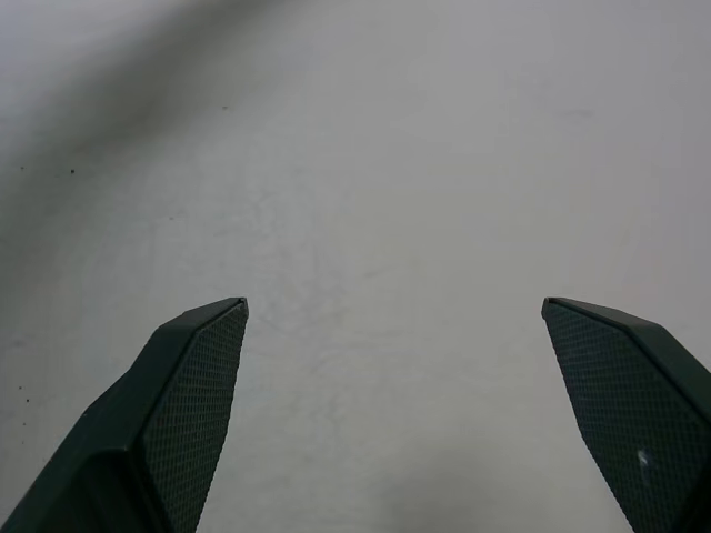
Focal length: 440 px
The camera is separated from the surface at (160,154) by 22.3 centimetres.
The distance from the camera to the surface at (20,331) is 17.0 centimetres.
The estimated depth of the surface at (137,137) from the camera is 23.2 centimetres.
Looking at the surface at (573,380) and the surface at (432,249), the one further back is the surface at (432,249).
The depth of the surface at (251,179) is 21.0 centimetres.
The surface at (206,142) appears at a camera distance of 22.6 centimetres.
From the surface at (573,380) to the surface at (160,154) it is 21.2 centimetres.
